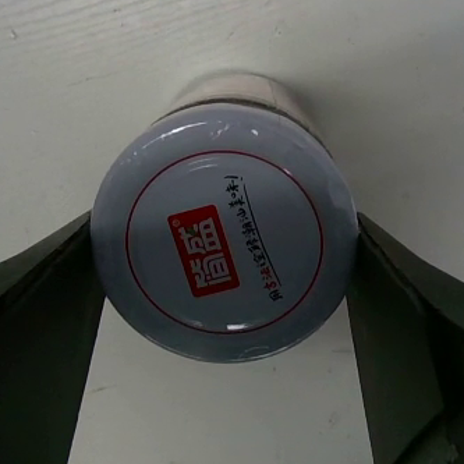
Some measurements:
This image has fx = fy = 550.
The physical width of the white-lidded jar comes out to 59mm.
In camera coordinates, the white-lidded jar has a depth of 119mm.
